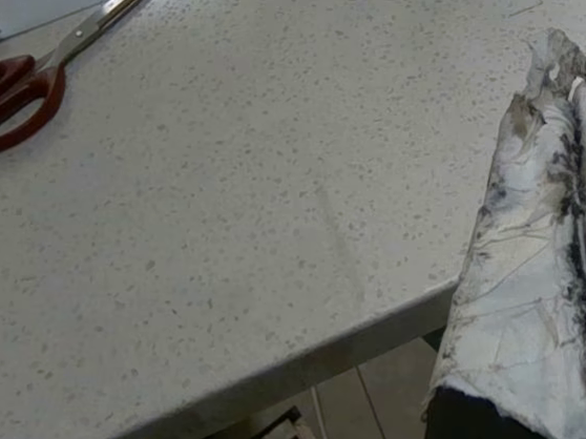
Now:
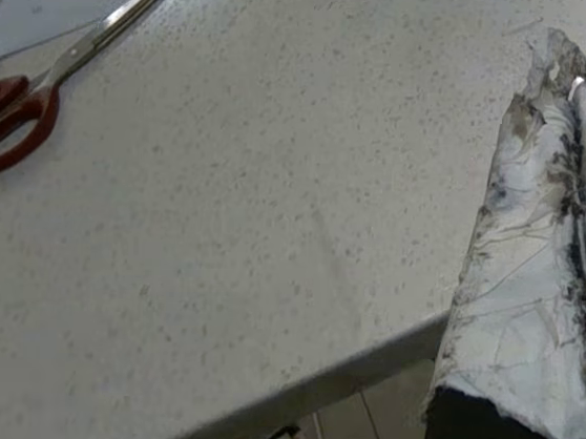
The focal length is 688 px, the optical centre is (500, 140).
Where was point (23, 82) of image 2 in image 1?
[29, 62]
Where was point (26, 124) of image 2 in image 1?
[33, 102]
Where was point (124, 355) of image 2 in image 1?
[132, 326]
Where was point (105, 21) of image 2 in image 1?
[109, 3]
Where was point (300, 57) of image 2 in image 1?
[303, 38]
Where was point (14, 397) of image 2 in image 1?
[24, 366]
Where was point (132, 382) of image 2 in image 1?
[140, 352]
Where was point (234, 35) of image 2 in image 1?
[238, 16]
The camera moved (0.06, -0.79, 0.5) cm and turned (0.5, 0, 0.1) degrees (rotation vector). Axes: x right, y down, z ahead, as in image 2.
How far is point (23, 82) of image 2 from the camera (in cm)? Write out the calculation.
In image 1: (29, 62)
Lens distortion: small
Corrected for the turn = (29, 62) rotated by (-0.5, 0, -0.1) degrees = (29, 69)
Parallax in y = 69 - 82 = -13 px
Pixels from centre = 69 - 140 = -71 px
Depth = (focal length * move down - pixels from centre * move ahead) / parallax = (688 * (-0.79) - (-71) * 0.5) / (-13) = (-543.52 - (-35.5)) / (-13) = -508.02 / (-13) = 39.1 cm
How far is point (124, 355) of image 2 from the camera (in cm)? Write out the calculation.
In image 1: (132, 326)
Lens distortion: small
Corrected for the turn = (132, 326) rotated by (-0.5, 0, -0.1) degrees = (131, 333)
Parallax in y = 333 - 355 = -22 px
Pixels from centre = 333 - 140 = 193 px
Depth = (focal length * move down - pixels from centre * move ahead) / parallax = (688 * (-0.79) - 193 * 0.5) / (-22) = (-543.52 - 96.5) / (-22) = -640.02 / (-22) = 29.1 cm
